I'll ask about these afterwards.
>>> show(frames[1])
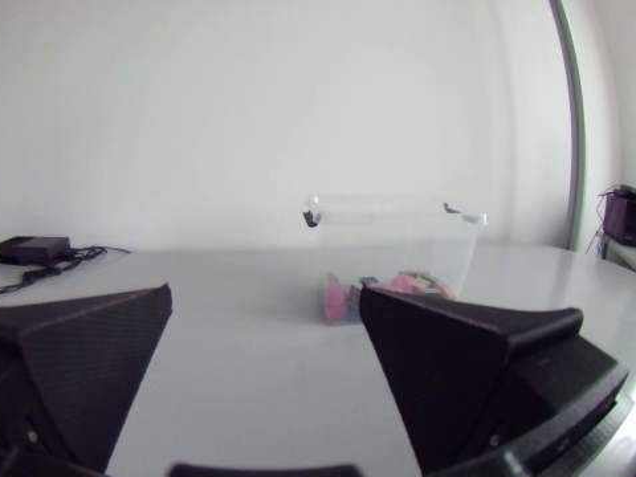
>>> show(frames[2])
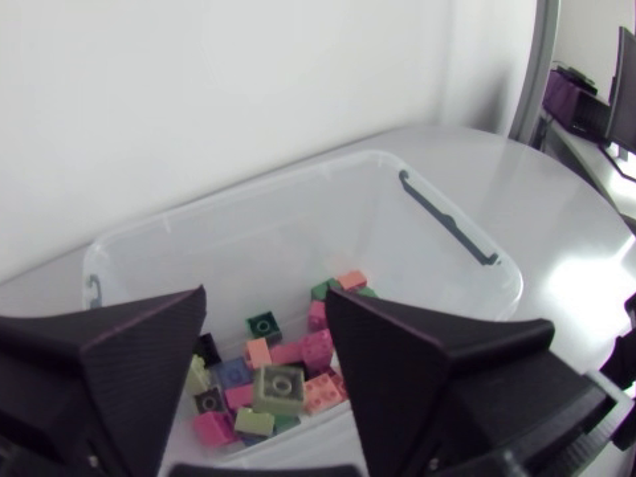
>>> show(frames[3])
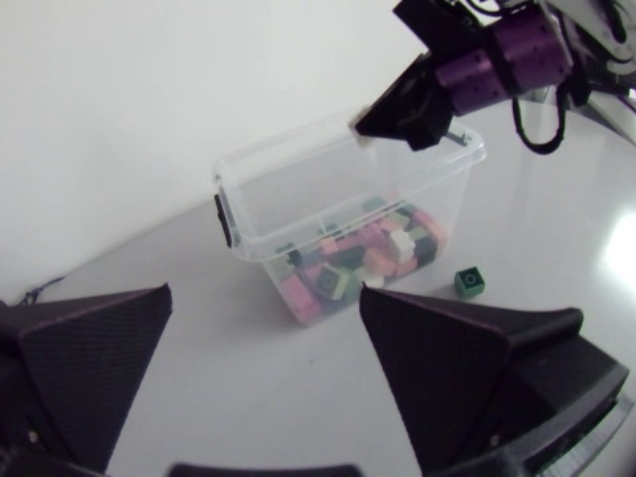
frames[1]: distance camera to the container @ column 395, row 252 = 421 mm
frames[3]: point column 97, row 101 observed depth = 394 mm
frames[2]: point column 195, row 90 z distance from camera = 375 mm
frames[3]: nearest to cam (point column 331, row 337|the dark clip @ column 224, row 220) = The dark clip @ column 224, row 220
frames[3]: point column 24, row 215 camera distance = 406 mm
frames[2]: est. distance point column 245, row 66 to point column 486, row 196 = 498 mm
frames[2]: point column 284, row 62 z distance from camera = 431 mm
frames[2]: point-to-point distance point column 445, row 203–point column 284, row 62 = 357 mm
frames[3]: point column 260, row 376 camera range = 324 mm
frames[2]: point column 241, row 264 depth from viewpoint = 267 mm
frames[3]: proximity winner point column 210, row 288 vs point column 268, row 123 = Point column 210, row 288
